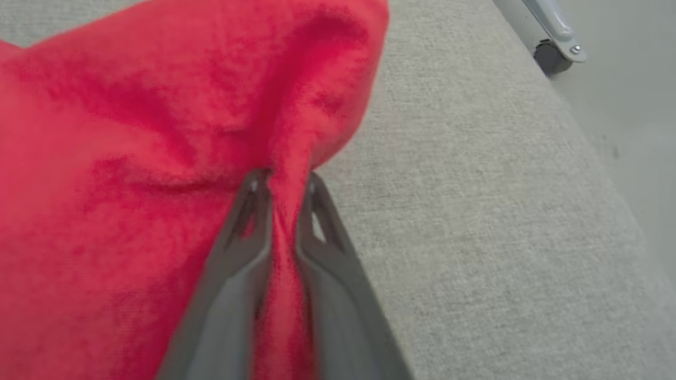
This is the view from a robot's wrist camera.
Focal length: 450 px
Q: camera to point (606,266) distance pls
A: about 21.7 centimeters
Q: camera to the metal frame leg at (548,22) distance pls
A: about 83.6 centimeters
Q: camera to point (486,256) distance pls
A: about 20.2 centimeters
